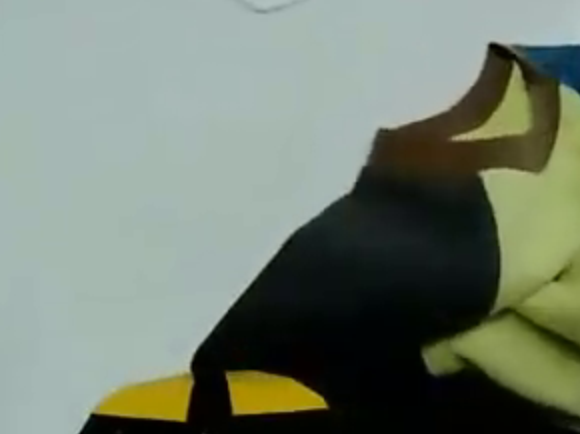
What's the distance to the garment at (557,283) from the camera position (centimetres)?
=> ~12.8cm
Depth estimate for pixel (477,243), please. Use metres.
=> ~0.123m
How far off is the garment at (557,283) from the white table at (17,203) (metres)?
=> ~0.222m
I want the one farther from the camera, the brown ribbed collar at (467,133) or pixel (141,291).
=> the brown ribbed collar at (467,133)
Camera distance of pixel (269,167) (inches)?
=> ~7.0in
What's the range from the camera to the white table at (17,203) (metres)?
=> ~0.162m
